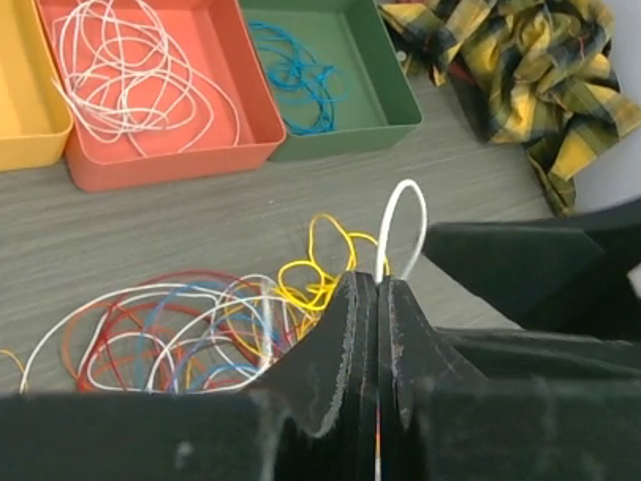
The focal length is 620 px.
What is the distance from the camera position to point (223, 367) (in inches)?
21.40

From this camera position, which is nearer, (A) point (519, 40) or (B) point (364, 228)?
(B) point (364, 228)

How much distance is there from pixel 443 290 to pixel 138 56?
0.400m

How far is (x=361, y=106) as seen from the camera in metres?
0.732

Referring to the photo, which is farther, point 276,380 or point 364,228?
point 364,228

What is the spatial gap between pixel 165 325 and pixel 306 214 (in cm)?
18.4

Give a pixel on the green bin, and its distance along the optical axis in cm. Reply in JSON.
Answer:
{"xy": [358, 140], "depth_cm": 66.4}

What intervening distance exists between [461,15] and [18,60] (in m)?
0.453

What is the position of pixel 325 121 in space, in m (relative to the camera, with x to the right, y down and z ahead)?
(0.006, -0.134, 0.697)

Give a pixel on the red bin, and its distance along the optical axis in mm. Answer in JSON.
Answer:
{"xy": [174, 162], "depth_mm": 546}

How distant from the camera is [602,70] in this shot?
0.732m

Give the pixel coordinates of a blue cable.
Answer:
[296, 81]

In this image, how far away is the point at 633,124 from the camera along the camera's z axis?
0.747m

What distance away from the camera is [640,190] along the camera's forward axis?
0.780 metres

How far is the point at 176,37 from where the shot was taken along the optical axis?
647 mm

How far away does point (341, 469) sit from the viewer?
5.0 centimetres

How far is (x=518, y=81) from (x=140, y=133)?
17.48 inches

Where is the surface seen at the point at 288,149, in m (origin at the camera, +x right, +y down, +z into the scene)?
(-0.031, -0.091, 0.624)

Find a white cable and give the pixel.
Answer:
(385, 230)

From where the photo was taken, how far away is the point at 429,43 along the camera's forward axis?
71.4 centimetres

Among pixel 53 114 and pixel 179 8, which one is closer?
pixel 53 114
